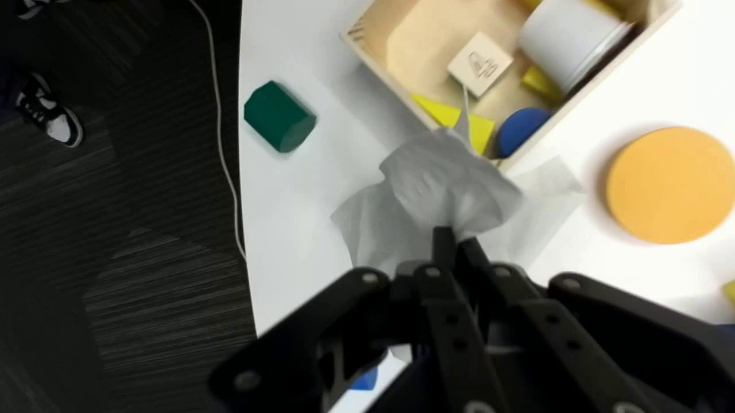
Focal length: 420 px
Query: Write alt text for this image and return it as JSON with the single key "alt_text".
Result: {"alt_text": "A black robotic gripper pinching a thin, crumpled pale sheet above a white table with scattered colored shapes."}
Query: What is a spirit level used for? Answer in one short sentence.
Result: A spirit level is used to check whether a surface is perfectly horizontal or vertical.
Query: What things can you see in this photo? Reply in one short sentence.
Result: A black gripper holds a thin pale sheet over a white table with an open box, colored blocks, an orange disc and a white cup-like object, and shoes and a cable are off to the side.
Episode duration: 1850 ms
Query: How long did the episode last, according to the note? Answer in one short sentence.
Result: The episode lasted 1850 ms.
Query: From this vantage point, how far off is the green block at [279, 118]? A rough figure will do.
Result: 30 cm.
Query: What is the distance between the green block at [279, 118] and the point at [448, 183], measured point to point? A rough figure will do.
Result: 17 cm.
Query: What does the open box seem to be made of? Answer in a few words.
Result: Light-colored wood
